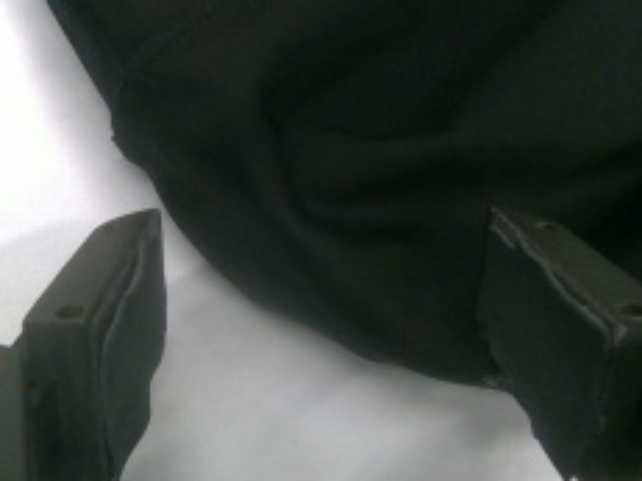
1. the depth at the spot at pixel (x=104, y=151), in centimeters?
12.9 centimeters
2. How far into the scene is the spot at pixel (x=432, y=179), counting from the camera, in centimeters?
12.5 centimeters
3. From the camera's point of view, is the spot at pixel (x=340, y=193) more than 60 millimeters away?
yes
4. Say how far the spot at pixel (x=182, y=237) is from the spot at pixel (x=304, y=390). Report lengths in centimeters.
3.8 centimeters
